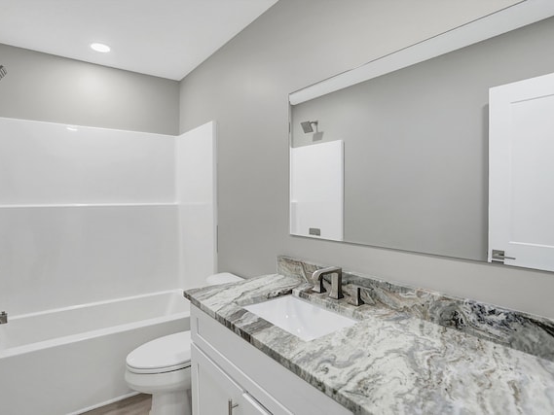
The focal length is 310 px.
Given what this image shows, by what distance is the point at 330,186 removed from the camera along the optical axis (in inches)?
63.4

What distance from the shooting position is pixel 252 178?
6.90 feet

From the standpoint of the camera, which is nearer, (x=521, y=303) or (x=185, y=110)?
(x=521, y=303)

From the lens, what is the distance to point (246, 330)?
3.42 ft

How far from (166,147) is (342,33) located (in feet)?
7.26

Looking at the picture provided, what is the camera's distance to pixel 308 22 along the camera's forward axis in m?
1.65

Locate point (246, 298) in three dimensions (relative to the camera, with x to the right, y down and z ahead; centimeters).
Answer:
(-14, 41, 139)

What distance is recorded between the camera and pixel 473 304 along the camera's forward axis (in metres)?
1.03

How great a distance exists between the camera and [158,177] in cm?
311

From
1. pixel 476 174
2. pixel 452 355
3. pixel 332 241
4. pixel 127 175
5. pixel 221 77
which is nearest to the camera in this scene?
pixel 452 355

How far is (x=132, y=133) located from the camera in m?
2.94

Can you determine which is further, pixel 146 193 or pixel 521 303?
pixel 146 193

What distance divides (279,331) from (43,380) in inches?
67.7

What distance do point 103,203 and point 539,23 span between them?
3.07 metres

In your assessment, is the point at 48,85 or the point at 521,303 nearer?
the point at 521,303

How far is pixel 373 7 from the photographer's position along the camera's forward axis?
4.39 ft

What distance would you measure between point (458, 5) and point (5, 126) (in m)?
3.05

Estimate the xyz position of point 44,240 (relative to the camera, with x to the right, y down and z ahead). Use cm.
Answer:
(-191, 27, 253)

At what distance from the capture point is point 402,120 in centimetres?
129

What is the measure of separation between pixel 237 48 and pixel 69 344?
2258mm

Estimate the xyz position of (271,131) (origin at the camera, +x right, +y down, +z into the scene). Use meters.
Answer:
(-0.04, -0.47, 1.94)

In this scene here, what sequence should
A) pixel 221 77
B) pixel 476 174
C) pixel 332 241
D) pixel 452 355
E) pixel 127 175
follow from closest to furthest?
1. pixel 452 355
2. pixel 476 174
3. pixel 332 241
4. pixel 221 77
5. pixel 127 175

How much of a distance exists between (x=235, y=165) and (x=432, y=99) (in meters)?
1.42
